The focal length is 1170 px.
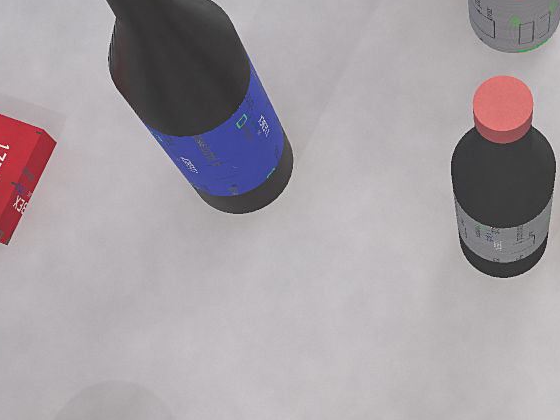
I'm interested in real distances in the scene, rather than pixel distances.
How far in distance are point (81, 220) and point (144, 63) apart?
24.7 cm

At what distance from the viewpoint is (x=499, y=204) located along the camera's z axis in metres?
0.650

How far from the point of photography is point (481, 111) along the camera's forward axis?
1.908ft

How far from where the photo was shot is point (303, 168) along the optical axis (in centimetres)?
83.9

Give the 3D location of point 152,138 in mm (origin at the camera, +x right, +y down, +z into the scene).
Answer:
(-93, -52, 867)

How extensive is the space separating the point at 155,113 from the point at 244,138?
0.261 feet

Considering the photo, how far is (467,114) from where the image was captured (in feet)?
2.718

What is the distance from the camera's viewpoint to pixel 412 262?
31.60 inches

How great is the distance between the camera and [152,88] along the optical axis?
25.59 inches

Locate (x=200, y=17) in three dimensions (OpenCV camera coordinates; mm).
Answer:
(-43, -105, 642)

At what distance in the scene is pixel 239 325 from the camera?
2.662ft

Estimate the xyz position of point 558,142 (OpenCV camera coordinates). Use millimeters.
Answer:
(194, -47, 810)

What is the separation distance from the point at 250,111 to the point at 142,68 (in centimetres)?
9.5

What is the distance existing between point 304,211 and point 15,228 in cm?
21.3

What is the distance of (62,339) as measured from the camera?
832mm

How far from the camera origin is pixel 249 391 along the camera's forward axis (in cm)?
79.6

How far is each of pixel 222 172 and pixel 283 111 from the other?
0.117 meters

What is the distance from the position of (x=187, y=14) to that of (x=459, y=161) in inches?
6.73
